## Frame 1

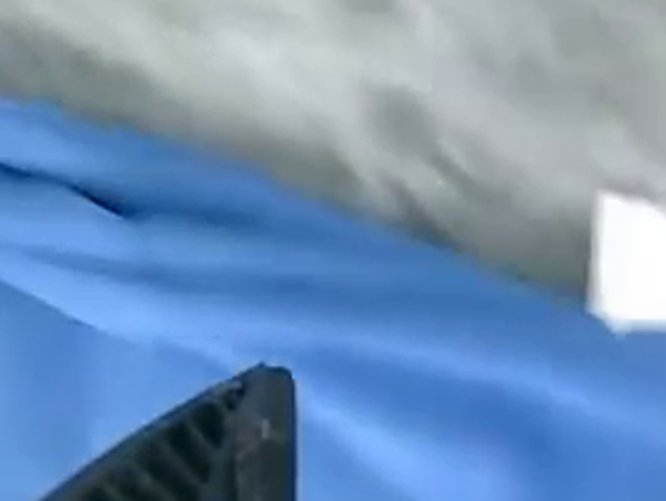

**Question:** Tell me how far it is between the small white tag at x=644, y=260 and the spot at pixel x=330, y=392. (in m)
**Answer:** Approx. 0.052 m

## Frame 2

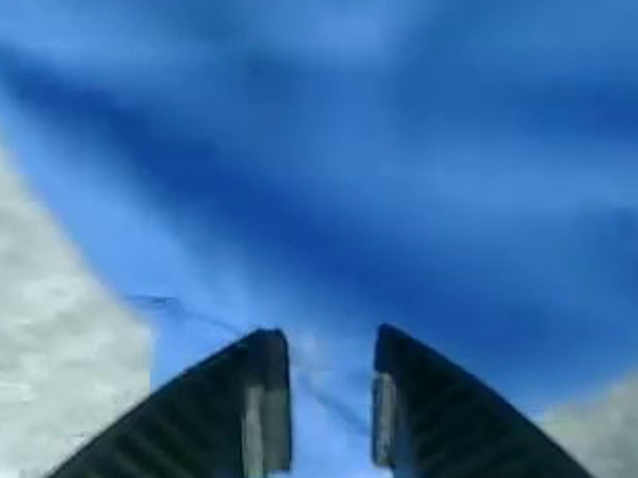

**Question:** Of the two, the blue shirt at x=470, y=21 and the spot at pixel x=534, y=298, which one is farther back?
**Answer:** The spot at pixel x=534, y=298

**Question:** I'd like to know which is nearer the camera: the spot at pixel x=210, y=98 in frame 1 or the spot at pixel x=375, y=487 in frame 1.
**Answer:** The spot at pixel x=210, y=98 in frame 1

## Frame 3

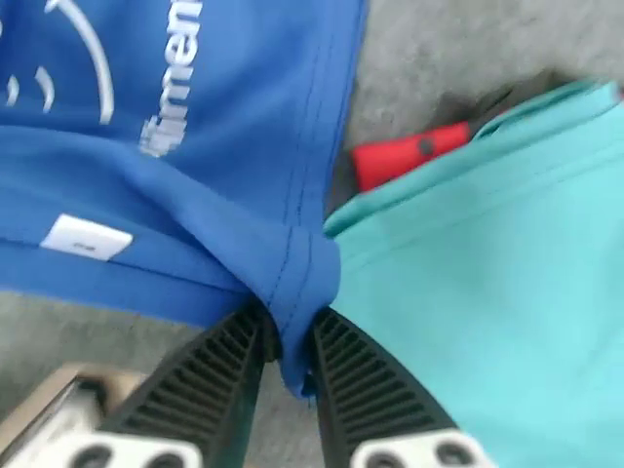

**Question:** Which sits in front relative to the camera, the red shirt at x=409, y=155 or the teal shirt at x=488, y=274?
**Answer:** The teal shirt

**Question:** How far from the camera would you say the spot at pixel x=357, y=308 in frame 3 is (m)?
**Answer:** Approx. 0.187 m

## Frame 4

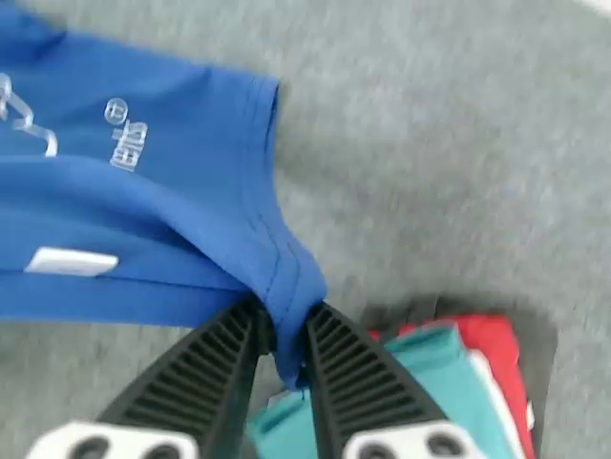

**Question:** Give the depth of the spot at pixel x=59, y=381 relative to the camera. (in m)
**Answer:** Approx. 0.274 m

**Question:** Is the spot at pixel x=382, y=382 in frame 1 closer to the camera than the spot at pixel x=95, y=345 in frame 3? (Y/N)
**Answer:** Y

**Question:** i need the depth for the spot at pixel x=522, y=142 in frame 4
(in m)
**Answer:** Approx. 0.351 m

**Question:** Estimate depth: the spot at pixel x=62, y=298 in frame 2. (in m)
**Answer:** Approx. 0.173 m

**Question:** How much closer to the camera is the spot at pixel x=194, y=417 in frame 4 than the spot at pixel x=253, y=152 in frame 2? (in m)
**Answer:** 0.076 m

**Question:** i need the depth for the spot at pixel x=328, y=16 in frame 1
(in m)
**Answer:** Approx. 0.154 m

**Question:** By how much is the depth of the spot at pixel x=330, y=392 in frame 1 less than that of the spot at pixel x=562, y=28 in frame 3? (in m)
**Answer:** 0.066 m

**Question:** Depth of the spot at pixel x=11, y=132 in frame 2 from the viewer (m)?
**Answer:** Approx. 0.153 m

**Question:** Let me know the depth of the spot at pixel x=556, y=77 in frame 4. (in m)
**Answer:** Approx. 0.362 m

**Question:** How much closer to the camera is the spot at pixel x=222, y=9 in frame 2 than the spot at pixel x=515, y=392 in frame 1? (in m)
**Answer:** 0.028 m

